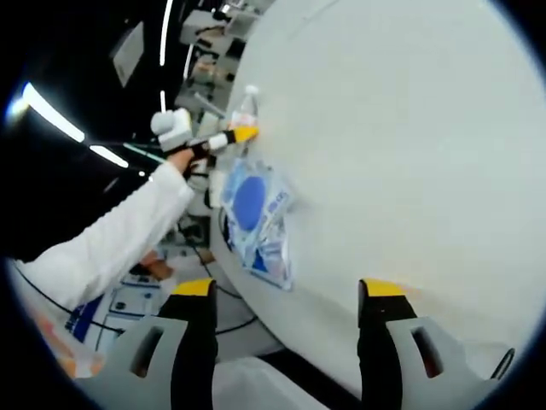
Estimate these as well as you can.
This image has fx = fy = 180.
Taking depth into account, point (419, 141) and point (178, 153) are 33.4 cm apart.
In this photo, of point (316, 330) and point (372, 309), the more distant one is point (316, 330).
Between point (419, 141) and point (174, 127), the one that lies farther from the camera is point (174, 127).
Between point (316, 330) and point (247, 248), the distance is 12.7 cm.
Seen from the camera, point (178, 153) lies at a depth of 27.4 cm.
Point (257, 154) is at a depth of 32.7 cm.
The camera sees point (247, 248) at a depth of 20.8 cm.
